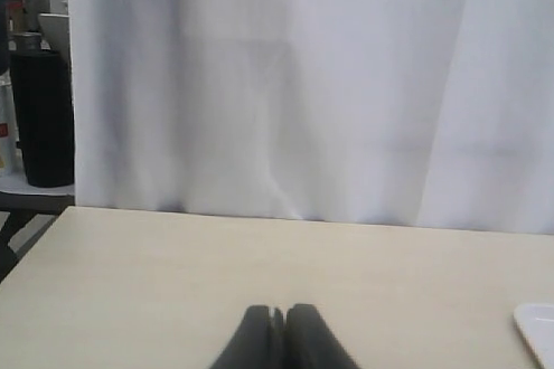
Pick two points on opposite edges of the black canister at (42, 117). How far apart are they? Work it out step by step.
Actual span ≈ 20.1 cm
Edge pixels: (38, 50), (48, 186)
Span in pixels = √((48 − 38)² + (186 − 50)²) = 136 px
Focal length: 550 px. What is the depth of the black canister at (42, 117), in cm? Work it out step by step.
Distance = focal length × actual span / span in pixels = 550 × 20.1 / 136 = 81.3 cm
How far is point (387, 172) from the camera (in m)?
0.664
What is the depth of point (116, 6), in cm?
58.1
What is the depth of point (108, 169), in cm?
66.2
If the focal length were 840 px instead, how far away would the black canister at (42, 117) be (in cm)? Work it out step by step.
Distance = focal length × actual span / span in pixels = 840 × 20.1 / 136 = 124.1 cm
